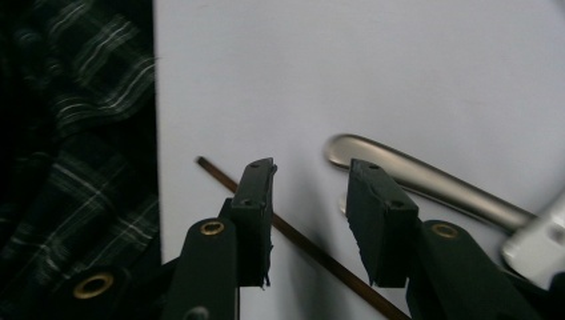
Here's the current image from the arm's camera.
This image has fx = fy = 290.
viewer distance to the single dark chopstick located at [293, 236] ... 12 centimeters.
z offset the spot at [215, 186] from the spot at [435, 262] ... 8 centimeters.
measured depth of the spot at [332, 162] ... 13 centimeters.
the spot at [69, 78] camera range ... 24 centimeters.
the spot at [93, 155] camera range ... 22 centimeters.
